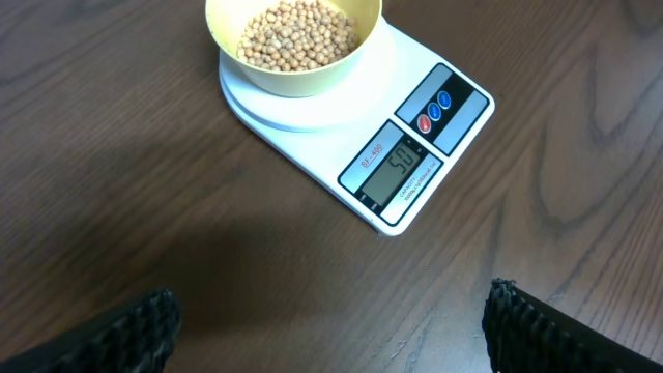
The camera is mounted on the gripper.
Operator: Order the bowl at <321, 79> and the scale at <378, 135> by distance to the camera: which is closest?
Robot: the bowl
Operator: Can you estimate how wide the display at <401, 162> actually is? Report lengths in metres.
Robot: about 0.019 metres
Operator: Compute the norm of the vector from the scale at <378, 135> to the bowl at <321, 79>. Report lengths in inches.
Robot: about 2.6 inches
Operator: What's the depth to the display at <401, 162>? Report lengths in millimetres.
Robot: about 256 millimetres
